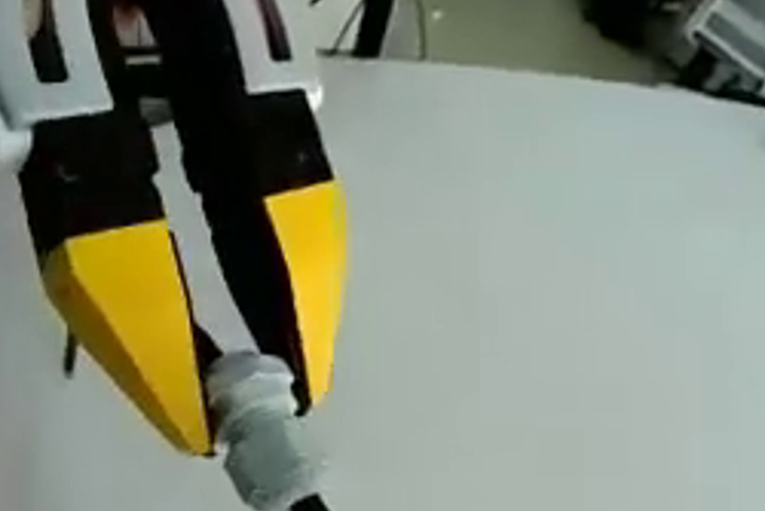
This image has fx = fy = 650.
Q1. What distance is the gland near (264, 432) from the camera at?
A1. about 12 cm

